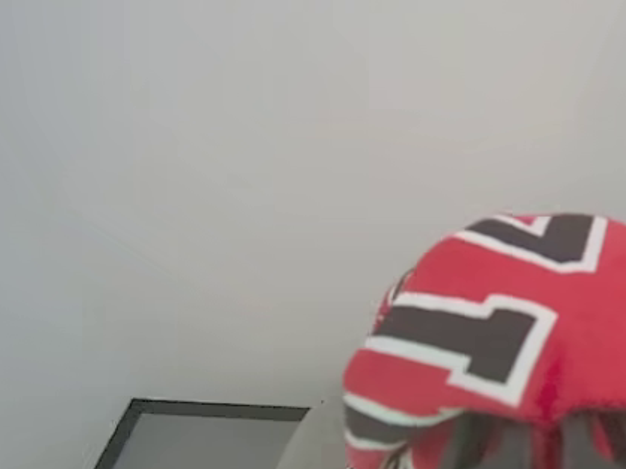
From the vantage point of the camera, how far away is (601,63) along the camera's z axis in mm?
446

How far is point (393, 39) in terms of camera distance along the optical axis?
48.7 cm

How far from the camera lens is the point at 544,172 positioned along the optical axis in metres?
0.525

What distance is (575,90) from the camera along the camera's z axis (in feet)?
1.529

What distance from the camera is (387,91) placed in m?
0.519

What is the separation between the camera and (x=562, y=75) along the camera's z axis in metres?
0.461

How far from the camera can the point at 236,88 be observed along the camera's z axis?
0.558m
